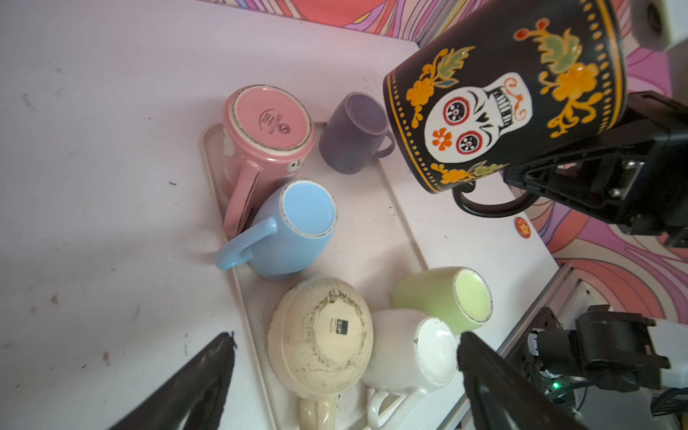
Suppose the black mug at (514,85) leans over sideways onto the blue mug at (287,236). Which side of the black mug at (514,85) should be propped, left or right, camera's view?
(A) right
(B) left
(B) left

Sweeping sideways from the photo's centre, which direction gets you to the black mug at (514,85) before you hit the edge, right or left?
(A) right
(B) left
(A) right

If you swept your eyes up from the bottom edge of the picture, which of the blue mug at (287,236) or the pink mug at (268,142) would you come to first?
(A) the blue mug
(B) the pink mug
(A) the blue mug

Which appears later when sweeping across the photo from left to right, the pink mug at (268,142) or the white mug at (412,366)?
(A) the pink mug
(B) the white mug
(B) the white mug

